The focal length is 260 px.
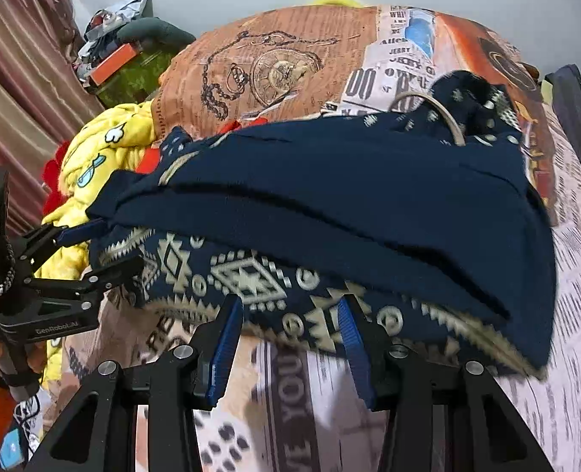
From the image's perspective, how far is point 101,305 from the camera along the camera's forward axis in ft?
0.89

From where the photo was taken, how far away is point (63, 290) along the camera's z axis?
124mm

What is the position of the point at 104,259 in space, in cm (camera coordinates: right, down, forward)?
(-17.0, 2.1, 19.7)

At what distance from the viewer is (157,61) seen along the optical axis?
3.725 ft

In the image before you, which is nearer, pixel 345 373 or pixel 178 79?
pixel 345 373

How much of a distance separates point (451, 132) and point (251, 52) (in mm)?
402

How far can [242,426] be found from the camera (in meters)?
0.13

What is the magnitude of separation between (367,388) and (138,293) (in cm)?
18.5

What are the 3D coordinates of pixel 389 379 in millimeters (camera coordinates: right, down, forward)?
(30, 42, 66)

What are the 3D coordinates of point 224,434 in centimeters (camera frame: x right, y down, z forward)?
(-4.1, 12.4, 12.6)

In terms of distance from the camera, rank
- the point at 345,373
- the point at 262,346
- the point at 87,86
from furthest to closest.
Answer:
the point at 87,86 > the point at 262,346 > the point at 345,373

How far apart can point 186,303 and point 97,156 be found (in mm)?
397

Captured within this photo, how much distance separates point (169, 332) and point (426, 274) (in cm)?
19.0

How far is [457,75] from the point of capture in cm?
13.7

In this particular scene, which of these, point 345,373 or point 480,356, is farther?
point 345,373

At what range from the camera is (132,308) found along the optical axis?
0.23m

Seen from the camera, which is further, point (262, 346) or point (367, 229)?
point (262, 346)

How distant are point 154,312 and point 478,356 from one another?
0.802 ft

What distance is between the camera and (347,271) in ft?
0.38

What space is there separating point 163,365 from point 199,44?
589 mm

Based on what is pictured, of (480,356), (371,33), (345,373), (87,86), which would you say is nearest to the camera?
(480,356)

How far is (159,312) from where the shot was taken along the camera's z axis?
0.664 ft

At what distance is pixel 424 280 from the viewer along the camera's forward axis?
0.337 ft
